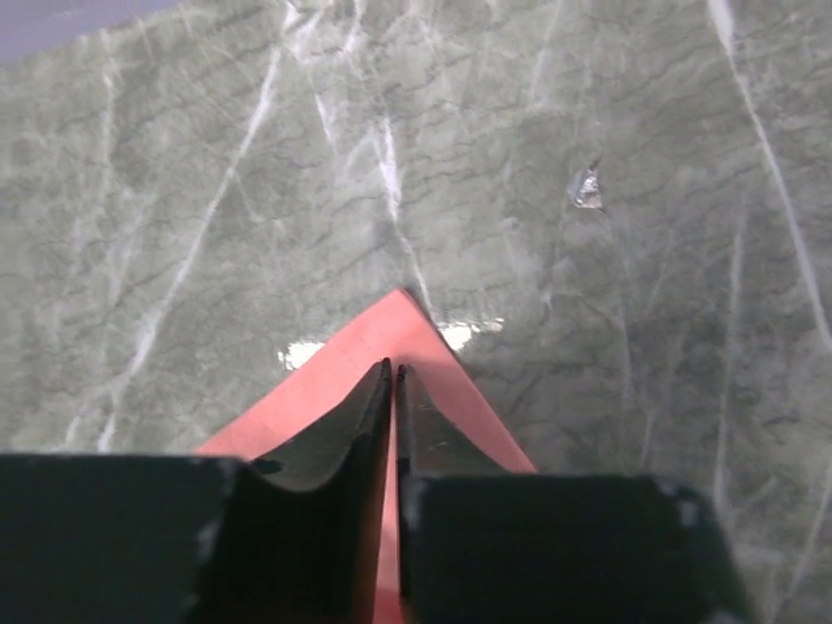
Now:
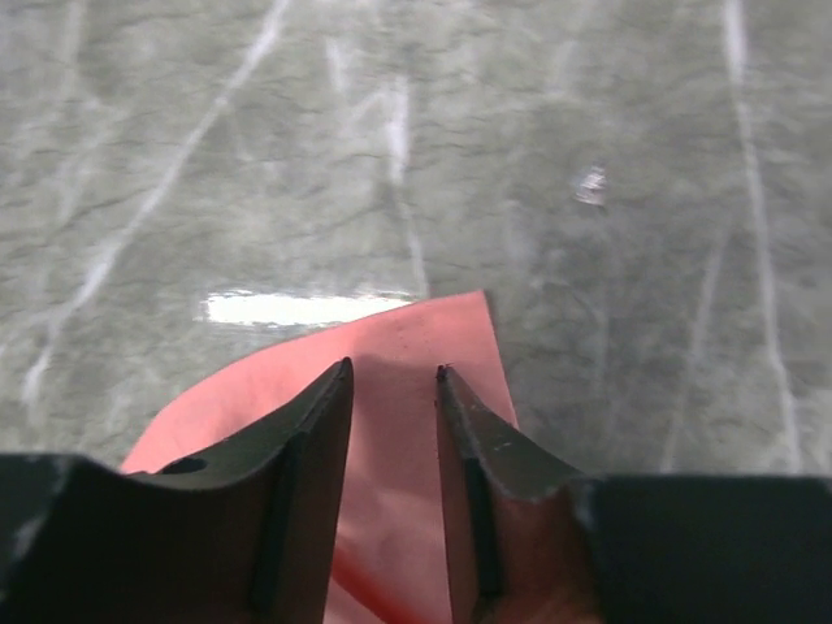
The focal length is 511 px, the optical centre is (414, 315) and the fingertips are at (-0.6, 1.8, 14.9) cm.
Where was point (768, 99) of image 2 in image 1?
[769, 65]
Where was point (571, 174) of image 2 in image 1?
[566, 182]
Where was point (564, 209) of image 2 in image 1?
[564, 218]
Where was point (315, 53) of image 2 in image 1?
[305, 113]
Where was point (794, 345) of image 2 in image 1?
out of view
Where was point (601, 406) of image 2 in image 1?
[634, 417]
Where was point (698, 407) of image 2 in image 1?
[745, 407]
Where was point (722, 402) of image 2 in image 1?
[772, 399]
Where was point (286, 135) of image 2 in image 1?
[289, 192]
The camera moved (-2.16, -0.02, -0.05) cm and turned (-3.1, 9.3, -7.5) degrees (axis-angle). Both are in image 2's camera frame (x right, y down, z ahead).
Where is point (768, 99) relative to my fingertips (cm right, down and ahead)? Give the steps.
Match in image 1: (769, 65)
Lens distortion: small
With the camera's turn undone = (769, 65) rotated by (3.1, -9.3, 7.5) degrees = (692, 96)
Shift in x = 692 − 768 = -76 px
Pixels from centre = 692 − 414 = 278 px
Depth = (focal length × move right − pixels from centre × move ahead) ÷ shift = (511 × (-2.16) − 278 × (-0.05)) ÷ (-76) = (-1103.76 − (-13.9)) ÷ (-76) = -1089.86 ÷ (-76) = 14.3 cm
Right of the camera ≈ 10.1 cm
Down from the camera ≈ -6.1 cm
Offset = (right, down, depth) − fingertips = (10.1, -6.1, 14.3) − (-0.6, 1.8, 14.9) = (10.7, -7.9, -0.6) cm
Would closing now pinch that exact spot? no
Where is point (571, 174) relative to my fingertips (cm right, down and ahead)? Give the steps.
Match in image 1: (566, 182)
Lens distortion: small
With the camera's turn undone = (566, 182) rotated by (3.1, -9.3, 7.5) degrees = (498, 173)
Shift in x = 498 − 571 = -73 px
Pixels from centre = 498 − 414 = 84 px
Depth = (focal length × move right − pixels from centre × move ahead) ÷ shift = (511 × (-2.16) − 84 × (-0.05)) ÷ (-73) = (-1103.76 − (-4.2)) ÷ (-73) = -1099.56 ÷ (-73) = 15.1 cm
Right of the camera = (x − centre x) × depth ÷ focal length = (571 − 414) × 15.1 ÷ 511 = 4.6 cm
Down from the camera = (y − centre y) × depth ÷ focal length = (174 − 315) × 15.1 ÷ 511 = -4.2 cm
Offset = (right, down, depth) − fingertips = (4.6, -4.2, 15.1) − (-0.6, 1.8, 14.9) = (5.2, -6.0, 0.2) cm
Would closing now pinch that exact spot? no
